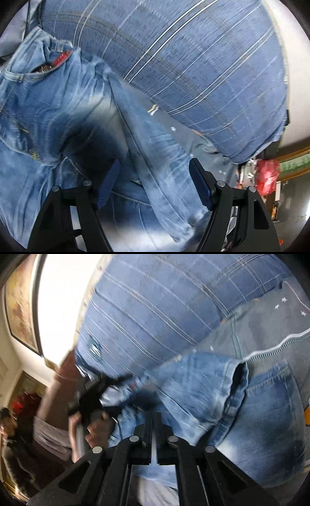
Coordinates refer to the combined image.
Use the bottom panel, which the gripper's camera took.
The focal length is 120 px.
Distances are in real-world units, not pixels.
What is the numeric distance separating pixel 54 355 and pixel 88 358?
1026 mm

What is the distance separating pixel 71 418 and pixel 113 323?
14.80 inches

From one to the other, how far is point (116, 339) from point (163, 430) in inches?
18.11

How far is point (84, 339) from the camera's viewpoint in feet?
1.805

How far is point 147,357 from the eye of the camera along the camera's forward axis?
0.457m

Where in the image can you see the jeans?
(262, 428)

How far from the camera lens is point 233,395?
0.133 meters

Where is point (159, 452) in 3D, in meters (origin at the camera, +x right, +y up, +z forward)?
(0.004, -0.046, 0.071)

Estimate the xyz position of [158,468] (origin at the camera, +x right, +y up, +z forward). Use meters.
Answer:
(0.011, -0.181, 0.209)

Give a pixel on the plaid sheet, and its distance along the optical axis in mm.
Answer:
(155, 312), 320 mm

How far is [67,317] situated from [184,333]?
962 millimetres

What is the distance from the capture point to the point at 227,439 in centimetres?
12.4

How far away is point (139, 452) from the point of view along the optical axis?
0.071 metres

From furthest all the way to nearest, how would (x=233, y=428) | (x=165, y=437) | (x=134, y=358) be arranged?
(x=134, y=358) → (x=233, y=428) → (x=165, y=437)

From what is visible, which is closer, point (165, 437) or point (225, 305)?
point (165, 437)

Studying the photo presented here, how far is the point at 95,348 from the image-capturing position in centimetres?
55.5

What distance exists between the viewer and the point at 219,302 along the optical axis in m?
0.220

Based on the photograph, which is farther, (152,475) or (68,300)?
(68,300)

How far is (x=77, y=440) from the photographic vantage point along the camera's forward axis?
0.187 meters

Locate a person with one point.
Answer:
(9,428)
